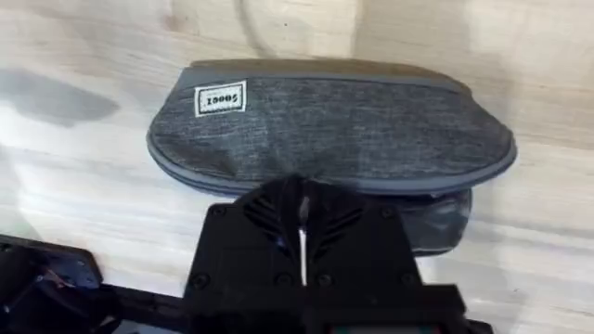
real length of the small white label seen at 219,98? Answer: 3.6 cm, roughly.
